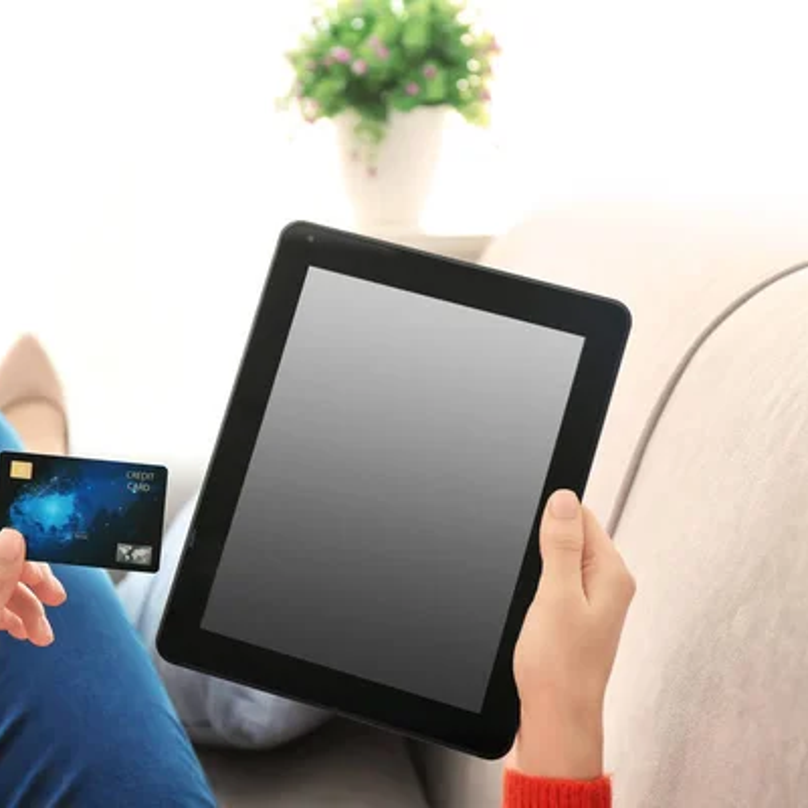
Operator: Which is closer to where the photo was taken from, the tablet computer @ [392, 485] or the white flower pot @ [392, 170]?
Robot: The tablet computer.
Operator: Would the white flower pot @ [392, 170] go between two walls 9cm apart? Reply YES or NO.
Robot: NO.
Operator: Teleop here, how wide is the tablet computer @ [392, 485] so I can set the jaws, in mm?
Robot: 173mm.
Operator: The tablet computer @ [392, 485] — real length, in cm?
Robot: 24.4cm.
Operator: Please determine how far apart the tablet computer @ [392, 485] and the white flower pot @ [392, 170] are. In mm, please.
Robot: 955mm.
